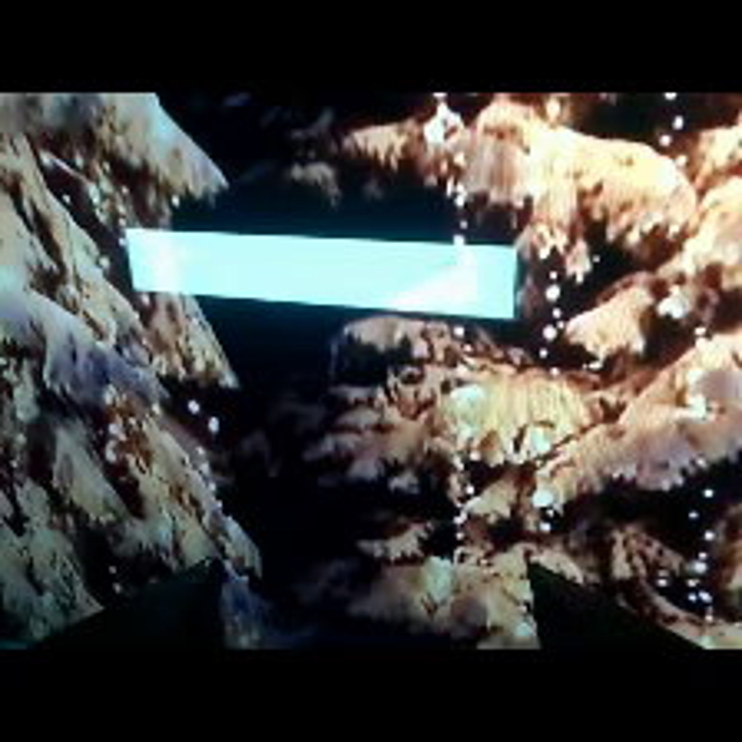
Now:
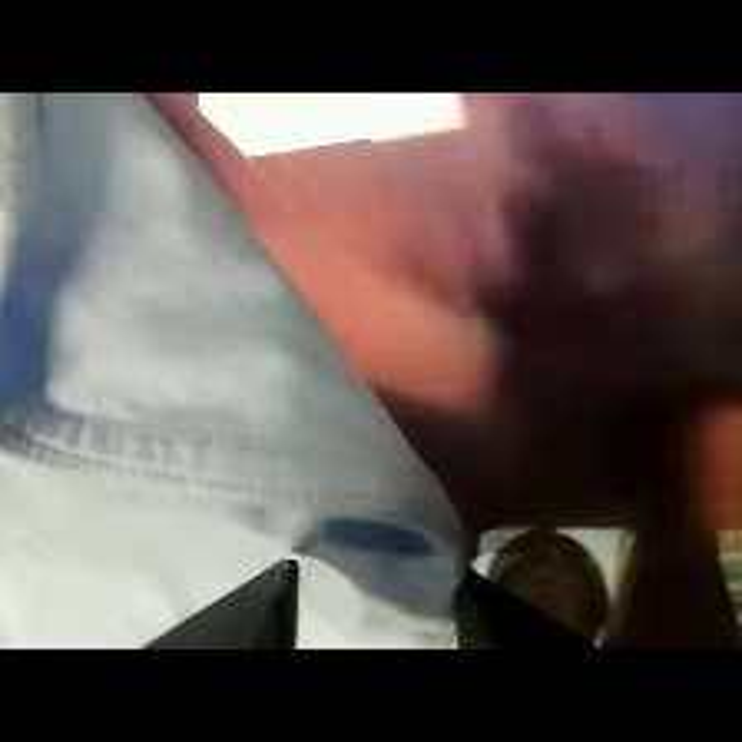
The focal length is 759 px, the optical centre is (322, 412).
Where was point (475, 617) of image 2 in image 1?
on the gripper
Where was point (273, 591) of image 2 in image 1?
on the gripper
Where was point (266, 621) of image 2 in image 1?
on the gripper
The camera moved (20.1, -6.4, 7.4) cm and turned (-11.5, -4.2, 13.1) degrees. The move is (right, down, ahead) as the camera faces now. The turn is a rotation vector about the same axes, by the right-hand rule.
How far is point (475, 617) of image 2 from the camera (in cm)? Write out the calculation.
Same point in image 1: it moves with the camera, so can't triangulate
Depth ~ 16.5 cm
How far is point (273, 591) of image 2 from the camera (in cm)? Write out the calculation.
Same point in image 1: it moves with the camera, so can't triangulate
Depth ~ 17.0 cm
